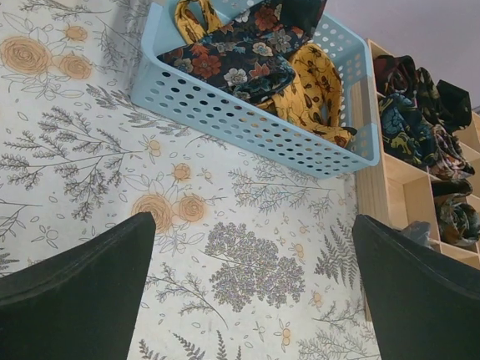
1. Is the flower-printed table cover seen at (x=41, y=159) positioned to the left or right of the gripper in this frame?
Left
2. Robot self-check: advance 50 cm in gripper direction; still short of the wooden organizer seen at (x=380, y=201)?
No
3. what's the forward distance to the flower-printed table cover from the fingertips along the gripper's pointing direction
Measure in centimetres. Round it.
12 cm
4. How far left or right should I steer the arm to line up with the wooden organizer, in centimetres? Round it.
16 cm to the right
